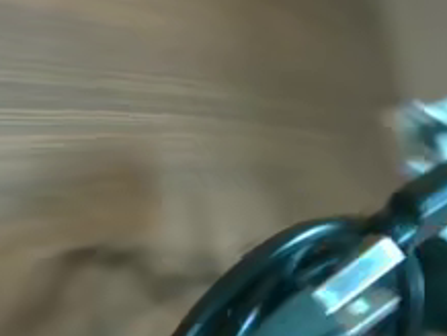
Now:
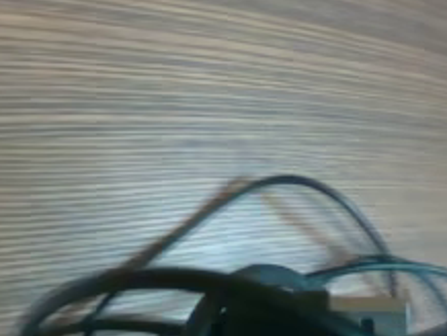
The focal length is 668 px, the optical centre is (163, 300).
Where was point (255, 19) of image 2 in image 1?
out of view
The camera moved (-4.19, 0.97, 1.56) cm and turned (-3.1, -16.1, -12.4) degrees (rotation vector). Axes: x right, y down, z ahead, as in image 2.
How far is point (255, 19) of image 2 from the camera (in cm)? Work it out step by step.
Same point in image 1: out of view, so can't triangulate
Depth by eye ≈ 26.2 cm
